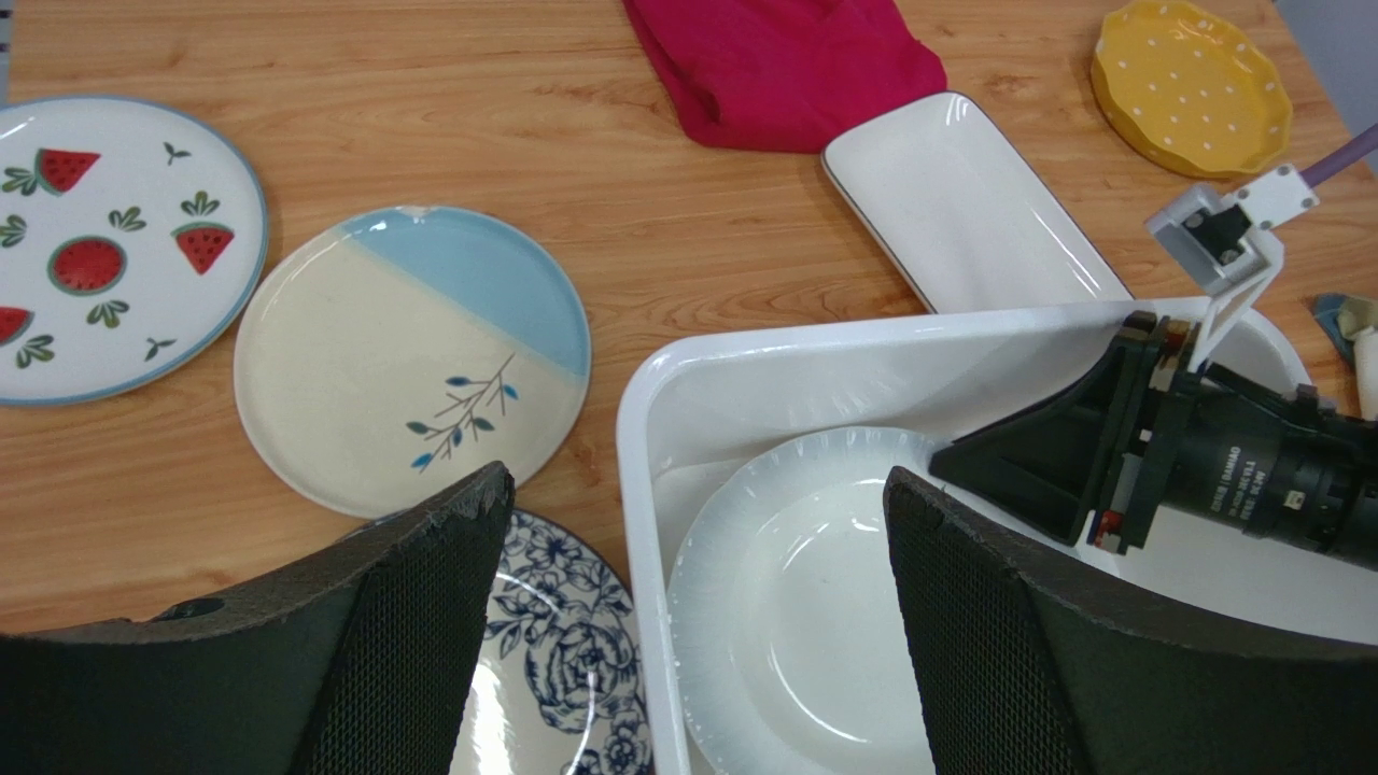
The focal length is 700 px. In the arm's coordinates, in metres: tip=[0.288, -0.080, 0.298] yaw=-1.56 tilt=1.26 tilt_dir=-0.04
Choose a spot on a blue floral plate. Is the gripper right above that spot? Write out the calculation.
Blue floral plate: at (557, 701)
Where the gripper would land: (644, 562)
Offset right in the picture ≈ -0.032 m
Offset up in the picture ≈ -0.054 m
Picture right, in the arm's axes = (cos(yaw), sin(yaw)) = (cos(-1.56), sin(-1.56)) = (0.011, -1.000)
Picture up, in the arm's axes = (-sin(yaw), cos(yaw)) = (1.000, 0.011)
Move = offset right × picture right + offset up × picture up = -0.032 × (0.011, -1.000) + (-0.054) × (1.000, 0.011) = (-0.054, 0.031) m
Goal = tip + move = (0.288, -0.080) + (-0.054, 0.031) = (0.234, -0.049) m
Length of the move = √((-0.054)² + 0.031²) = 0.062 m
Lined up (within 0.02 m)? 0.062 ≥ 0.02, so no
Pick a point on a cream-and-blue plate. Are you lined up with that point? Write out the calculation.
Cream-and-blue plate: at (413, 351)
Where the gripper would land: (644, 562)
Offset right in the picture ≈ -0.137 m
Offset up in the picture ≈ 0.145 m
Picture right, in the arm's axes = (cos(yaw), sin(yaw)) = (cos(-1.56), sin(-1.56)) = (0.011, -1.000)
Picture up, in the arm's axes = (-sin(yaw), cos(yaw)) = (1.000, 0.011)
Move = offset right × picture right + offset up × picture up = -0.137 × (0.011, -1.000) + 0.145 × (1.000, 0.011) = (0.143, 0.139) m
Goal = tip + move = (0.288, -0.080) + (0.143, 0.139) = (0.431, 0.059) m
Length of the move = √(0.143² + 0.139²) = 0.199 m
Lined up (within 0.02 m)? 0.199 ≥ 0.02, so no
